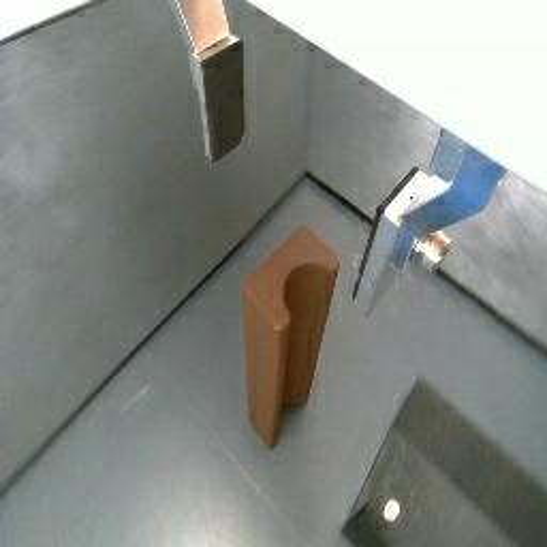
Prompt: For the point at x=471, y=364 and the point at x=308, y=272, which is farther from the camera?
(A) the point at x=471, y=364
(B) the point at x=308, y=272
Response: (A)

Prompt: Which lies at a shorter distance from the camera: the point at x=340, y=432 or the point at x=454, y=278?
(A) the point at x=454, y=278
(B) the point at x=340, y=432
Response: (B)

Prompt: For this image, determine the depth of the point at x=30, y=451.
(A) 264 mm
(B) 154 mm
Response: (A)

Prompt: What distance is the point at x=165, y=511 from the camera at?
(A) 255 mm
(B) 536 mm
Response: (A)

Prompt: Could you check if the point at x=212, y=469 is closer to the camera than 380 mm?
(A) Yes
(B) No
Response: (A)

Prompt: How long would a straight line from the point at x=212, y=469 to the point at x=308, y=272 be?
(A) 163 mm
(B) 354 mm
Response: (A)

